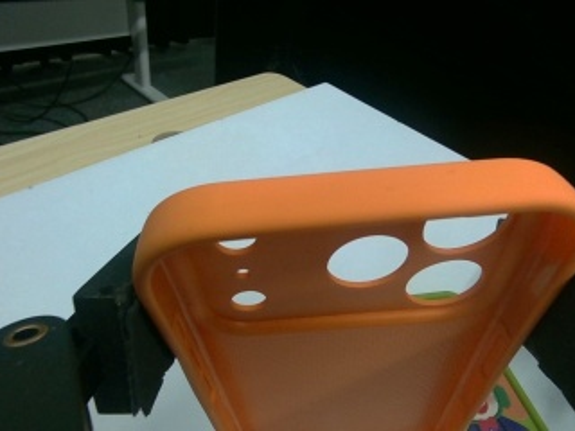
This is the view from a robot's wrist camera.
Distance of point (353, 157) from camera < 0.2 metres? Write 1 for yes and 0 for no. 0
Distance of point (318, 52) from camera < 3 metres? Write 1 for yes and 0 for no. 1
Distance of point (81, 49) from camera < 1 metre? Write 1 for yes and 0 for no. 0
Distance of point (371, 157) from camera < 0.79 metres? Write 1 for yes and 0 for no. 1
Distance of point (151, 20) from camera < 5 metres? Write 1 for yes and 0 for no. 1
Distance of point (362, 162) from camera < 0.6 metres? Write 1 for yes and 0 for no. 1
